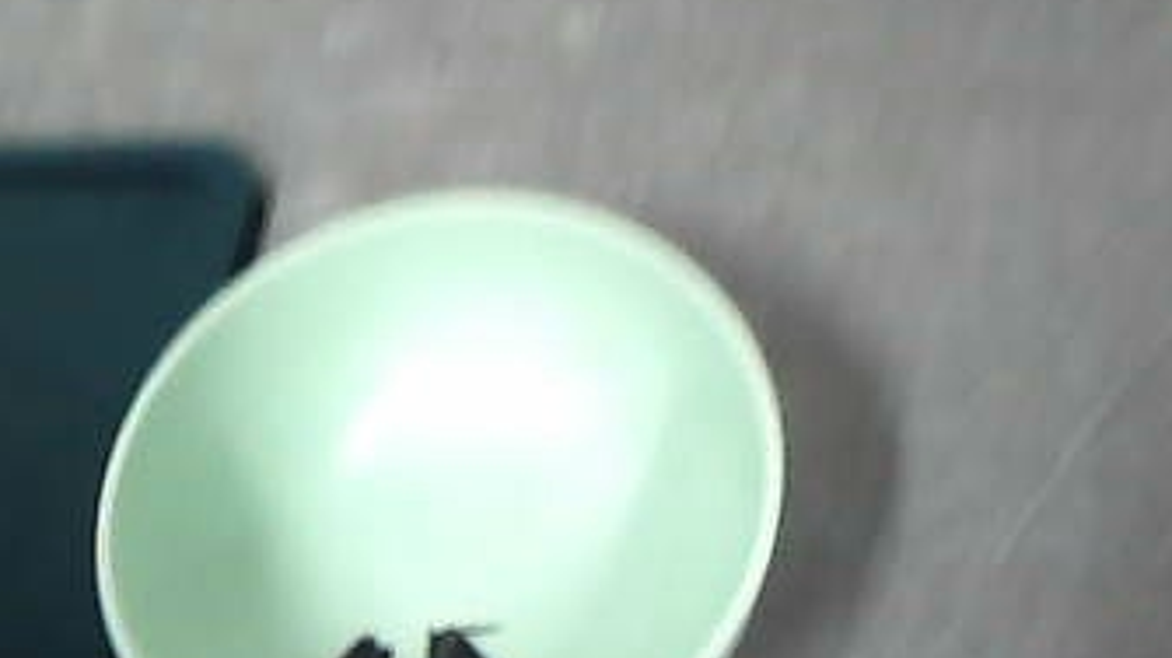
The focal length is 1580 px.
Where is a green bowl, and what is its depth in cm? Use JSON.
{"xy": [481, 407], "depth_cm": 37.0}
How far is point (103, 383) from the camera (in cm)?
40.8
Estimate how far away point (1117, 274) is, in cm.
35.2
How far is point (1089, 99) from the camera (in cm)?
37.9
